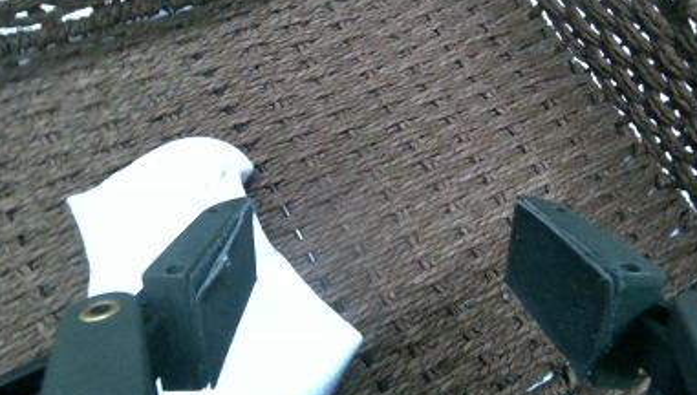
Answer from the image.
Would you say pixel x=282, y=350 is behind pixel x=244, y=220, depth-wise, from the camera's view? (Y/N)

Y.

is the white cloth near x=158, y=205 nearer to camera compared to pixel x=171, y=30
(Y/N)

Y.

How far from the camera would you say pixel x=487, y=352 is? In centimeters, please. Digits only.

17.4

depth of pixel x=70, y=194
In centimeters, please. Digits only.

16.8

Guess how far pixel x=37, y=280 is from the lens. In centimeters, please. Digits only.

15.6

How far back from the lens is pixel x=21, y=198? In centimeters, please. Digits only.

16.4

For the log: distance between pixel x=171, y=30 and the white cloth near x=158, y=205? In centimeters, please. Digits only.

9.7

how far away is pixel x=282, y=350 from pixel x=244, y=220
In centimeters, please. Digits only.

8.0

